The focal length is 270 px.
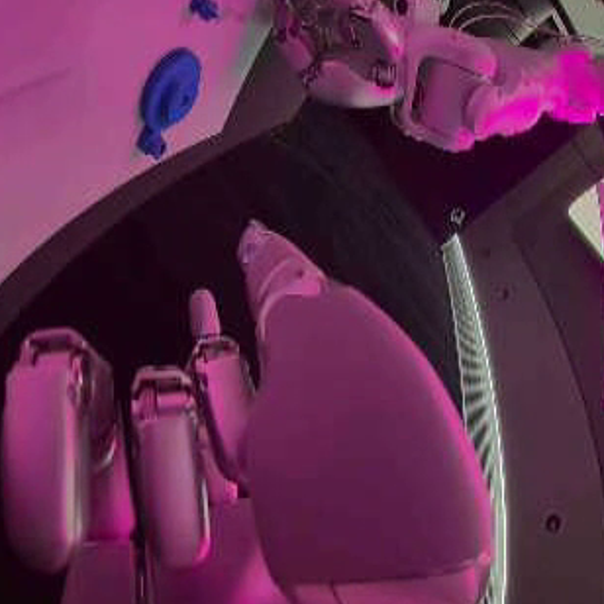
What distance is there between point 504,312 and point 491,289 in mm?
275

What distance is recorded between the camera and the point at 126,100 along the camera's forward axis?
0.147 m

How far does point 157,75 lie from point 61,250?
0.149 metres

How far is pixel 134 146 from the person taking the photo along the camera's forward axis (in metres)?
0.189

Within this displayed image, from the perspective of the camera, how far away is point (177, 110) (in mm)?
185

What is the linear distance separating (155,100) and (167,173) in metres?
0.152

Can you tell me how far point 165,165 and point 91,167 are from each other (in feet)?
0.488

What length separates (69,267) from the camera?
0.646 feet

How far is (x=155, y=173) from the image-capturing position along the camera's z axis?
27.8cm

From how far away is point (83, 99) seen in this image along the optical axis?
10.9cm

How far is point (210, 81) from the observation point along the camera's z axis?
0.233m

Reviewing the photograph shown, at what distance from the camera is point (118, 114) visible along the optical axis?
14.8 centimetres

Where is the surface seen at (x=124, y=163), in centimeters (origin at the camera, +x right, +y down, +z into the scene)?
(-15.2, -10.2, 19.0)

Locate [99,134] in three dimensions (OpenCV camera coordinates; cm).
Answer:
(-14.0, -10.1, 14.1)

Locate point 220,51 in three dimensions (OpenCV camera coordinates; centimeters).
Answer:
(-7.3, -19.7, 20.9)

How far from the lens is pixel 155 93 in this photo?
160 millimetres
